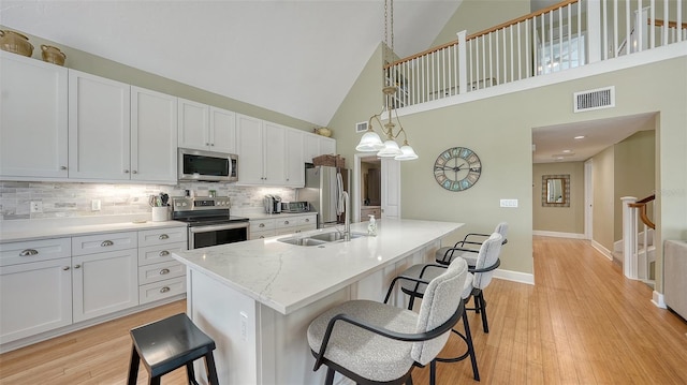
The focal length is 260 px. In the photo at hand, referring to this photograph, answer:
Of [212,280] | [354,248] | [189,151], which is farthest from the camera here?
[189,151]

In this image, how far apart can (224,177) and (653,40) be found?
5516 mm

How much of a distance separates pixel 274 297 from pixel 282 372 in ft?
1.74

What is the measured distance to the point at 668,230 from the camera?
2.78 metres

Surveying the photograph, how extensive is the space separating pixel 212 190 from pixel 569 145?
628 centimetres

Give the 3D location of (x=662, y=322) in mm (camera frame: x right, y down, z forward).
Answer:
(3065, 1247, 2469)

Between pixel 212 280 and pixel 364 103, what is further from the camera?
pixel 364 103

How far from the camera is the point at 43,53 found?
2418mm

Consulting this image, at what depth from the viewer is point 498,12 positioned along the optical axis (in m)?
4.95

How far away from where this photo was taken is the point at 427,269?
2145 millimetres

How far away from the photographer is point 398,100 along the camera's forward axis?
4.88 m

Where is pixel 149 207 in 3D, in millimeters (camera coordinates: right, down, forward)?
(-2441, 189, 3240)

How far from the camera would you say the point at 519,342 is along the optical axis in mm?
2158

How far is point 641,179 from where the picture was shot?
4.43 metres

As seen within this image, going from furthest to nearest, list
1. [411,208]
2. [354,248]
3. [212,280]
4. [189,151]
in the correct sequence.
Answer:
[411,208], [189,151], [354,248], [212,280]

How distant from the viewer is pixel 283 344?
1219 millimetres

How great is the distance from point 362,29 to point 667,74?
3.95 meters

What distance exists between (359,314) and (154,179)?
2.98 metres

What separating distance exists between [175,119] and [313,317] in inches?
122

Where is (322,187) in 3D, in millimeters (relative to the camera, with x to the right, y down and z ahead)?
(-387, -99, 4750)

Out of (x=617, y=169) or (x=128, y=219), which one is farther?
(x=617, y=169)

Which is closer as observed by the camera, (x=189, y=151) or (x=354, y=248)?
(x=354, y=248)

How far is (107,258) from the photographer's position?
2486 mm
